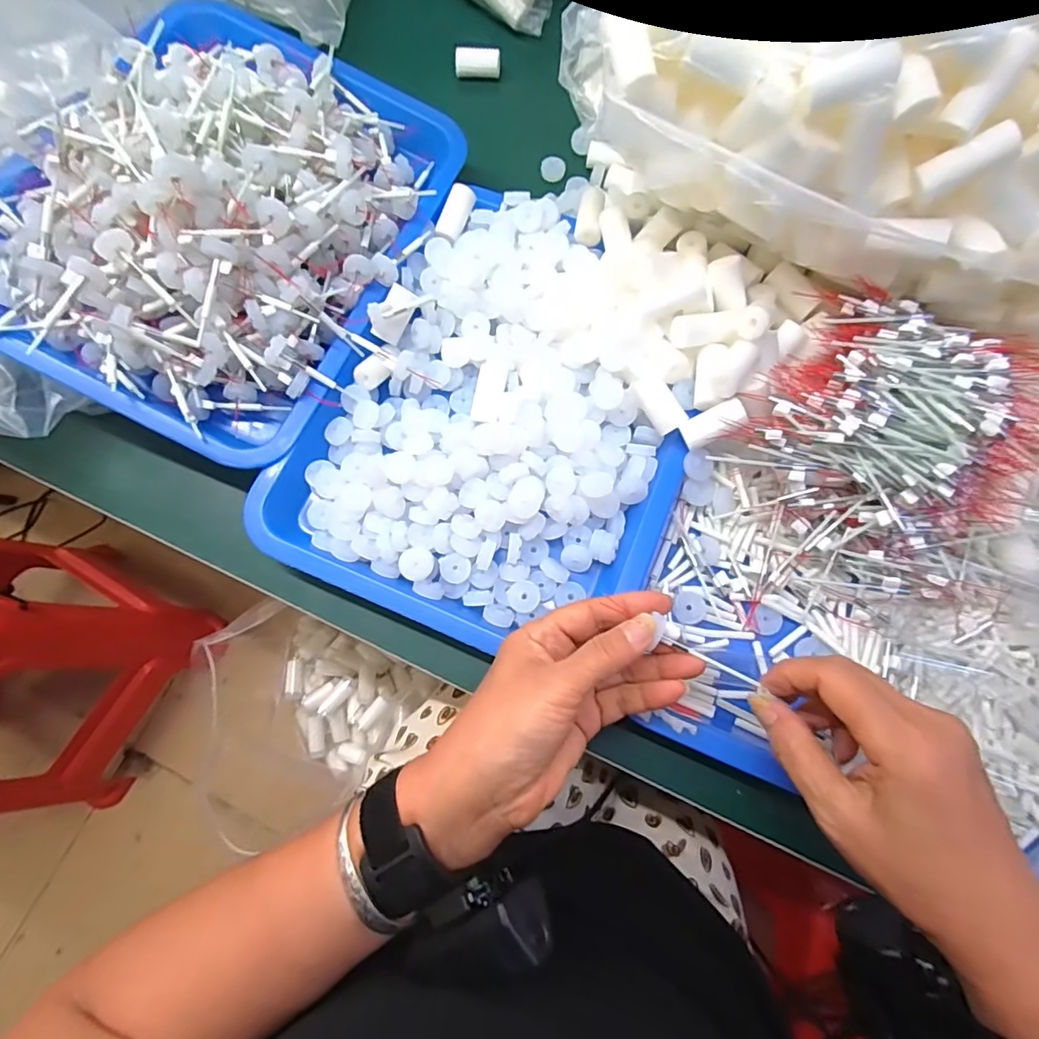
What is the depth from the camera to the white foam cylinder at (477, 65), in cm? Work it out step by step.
Opposite edges: (454, 63), (500, 63)
Real size across the line of sight: about 4.3 cm
Size in pixels = 500 - 454 = 46 px
Focal length: about 520 px
Distance from the camera = focal length * real size / size in pixels = 520 * 4.3 / 46 = 48.6 cm
